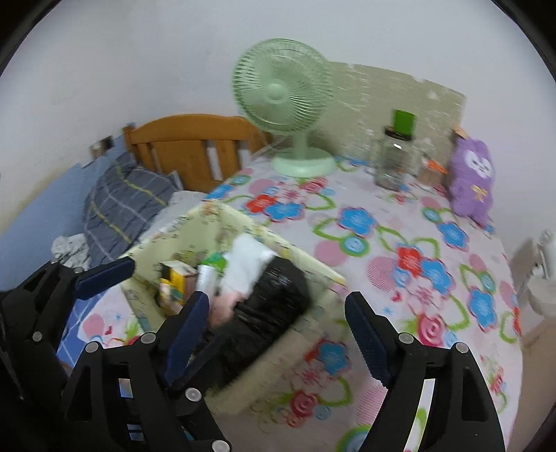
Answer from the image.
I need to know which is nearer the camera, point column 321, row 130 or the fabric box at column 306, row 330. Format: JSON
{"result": "fabric box at column 306, row 330"}
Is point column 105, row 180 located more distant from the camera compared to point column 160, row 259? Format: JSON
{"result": true}
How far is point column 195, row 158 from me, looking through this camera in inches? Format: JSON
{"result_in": 32.3}
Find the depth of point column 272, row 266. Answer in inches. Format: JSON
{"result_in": 6.5}
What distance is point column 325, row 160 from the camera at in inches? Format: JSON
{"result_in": 20.3}
